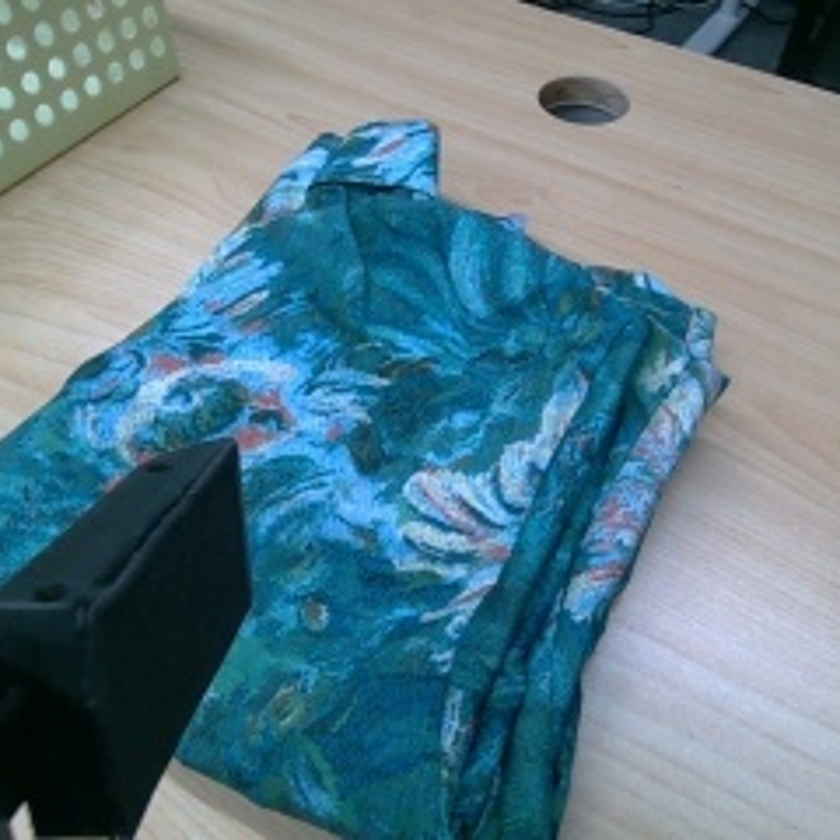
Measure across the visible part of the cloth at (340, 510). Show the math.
Physical size ≈ 19.5 cm
Edge pixels: (179, 749), (524, 239)
Apparent size = √((524 − 179)² + (749 − 239)²) = 616 px
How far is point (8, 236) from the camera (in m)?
0.33
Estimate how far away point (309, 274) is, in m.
0.29
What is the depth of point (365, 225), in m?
0.30
